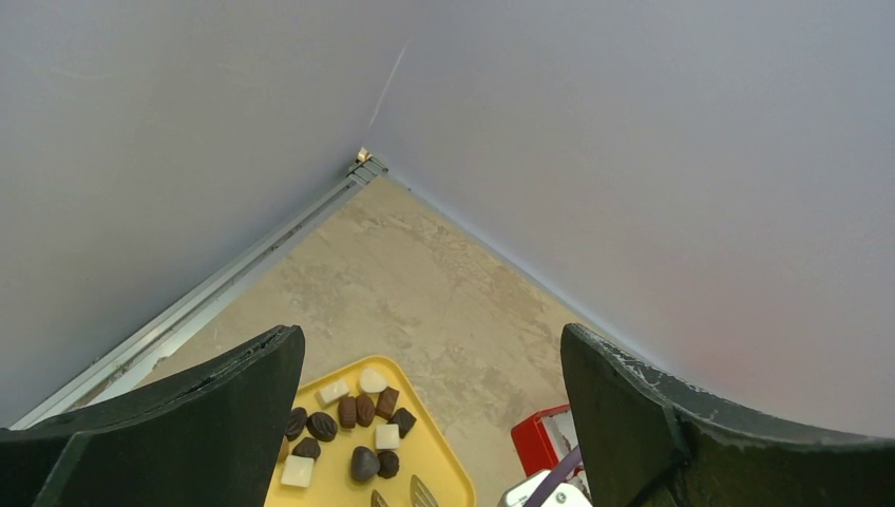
Input: Do the gripper's fingertips sit within 17 cm of the chocolate seen at column 321, row 423, measured in a straight line? Reply YES or NO.
Output: NO.
Input: The yellow tray seen at column 426, row 456 left of gripper? Reply YES or NO.
Output: YES.
Input: Will the fingertips stop short of the yellow tray seen at column 426, row 456 if the gripper is pushed forward 6 cm? Reply YES or NO.
Output: YES.
